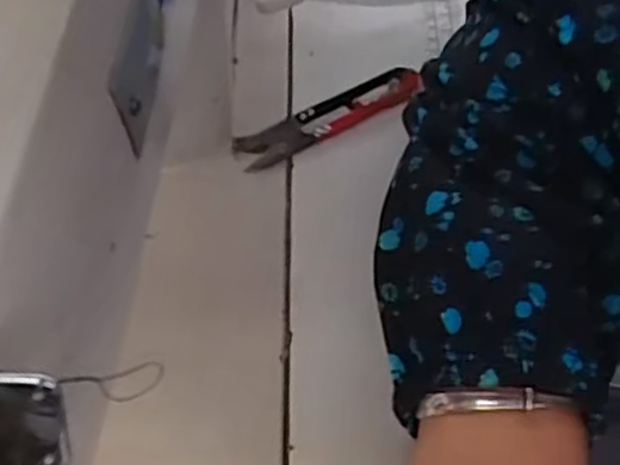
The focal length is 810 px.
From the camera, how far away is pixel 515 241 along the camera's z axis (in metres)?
0.291

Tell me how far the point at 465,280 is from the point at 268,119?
0.197 m

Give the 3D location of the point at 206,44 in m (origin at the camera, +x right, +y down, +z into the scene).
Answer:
(-0.045, -0.082, 0.351)

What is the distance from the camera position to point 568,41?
0.335 m

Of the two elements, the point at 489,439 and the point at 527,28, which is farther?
the point at 527,28

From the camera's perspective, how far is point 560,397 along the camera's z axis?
273 mm

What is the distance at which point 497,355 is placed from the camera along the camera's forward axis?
279mm

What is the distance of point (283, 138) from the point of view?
41.2 cm

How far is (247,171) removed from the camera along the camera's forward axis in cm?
40.2

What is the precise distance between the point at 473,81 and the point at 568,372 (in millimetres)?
133

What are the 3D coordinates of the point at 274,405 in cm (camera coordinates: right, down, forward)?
(-1.5, 7.3, 33.7)

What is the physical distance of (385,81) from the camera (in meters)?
0.438

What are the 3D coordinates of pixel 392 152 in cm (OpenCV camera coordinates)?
(4.2, -4.1, 41.1)

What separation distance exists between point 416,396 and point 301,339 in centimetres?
7.6

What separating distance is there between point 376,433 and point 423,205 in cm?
9.7

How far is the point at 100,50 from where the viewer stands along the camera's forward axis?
0.159 metres

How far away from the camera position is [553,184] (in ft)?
1.013

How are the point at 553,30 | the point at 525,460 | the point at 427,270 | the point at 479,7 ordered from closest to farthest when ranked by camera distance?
the point at 525,460, the point at 427,270, the point at 553,30, the point at 479,7

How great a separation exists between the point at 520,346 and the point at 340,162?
0.158 meters

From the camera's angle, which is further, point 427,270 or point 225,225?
point 225,225

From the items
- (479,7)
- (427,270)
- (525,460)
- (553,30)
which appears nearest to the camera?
(525,460)

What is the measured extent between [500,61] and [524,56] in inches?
0.41

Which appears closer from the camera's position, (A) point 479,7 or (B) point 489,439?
(B) point 489,439
